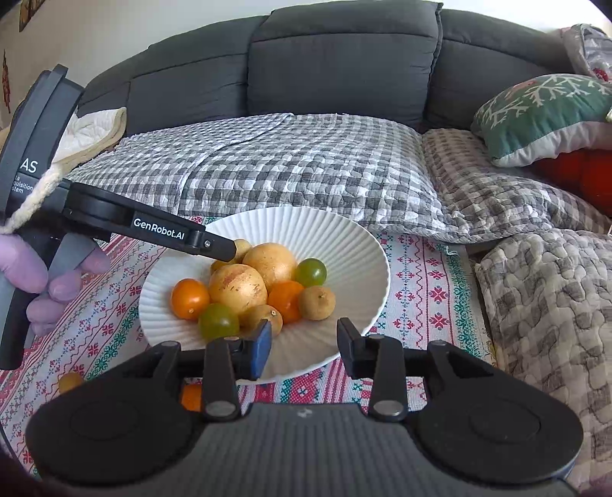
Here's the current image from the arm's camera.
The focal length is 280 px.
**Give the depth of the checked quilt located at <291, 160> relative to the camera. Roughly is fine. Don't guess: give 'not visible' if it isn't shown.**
390 millimeters.

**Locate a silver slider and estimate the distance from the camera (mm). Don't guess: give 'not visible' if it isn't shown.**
not visible

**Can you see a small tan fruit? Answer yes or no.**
Yes.

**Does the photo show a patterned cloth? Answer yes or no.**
Yes.

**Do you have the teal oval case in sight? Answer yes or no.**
No.

